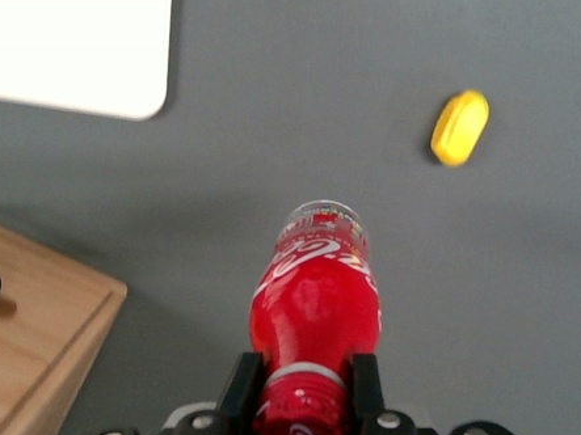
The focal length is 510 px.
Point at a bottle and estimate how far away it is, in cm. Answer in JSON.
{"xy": [316, 316], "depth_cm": 16.0}
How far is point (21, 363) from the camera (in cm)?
44.0
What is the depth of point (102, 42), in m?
0.519
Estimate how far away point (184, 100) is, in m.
0.545
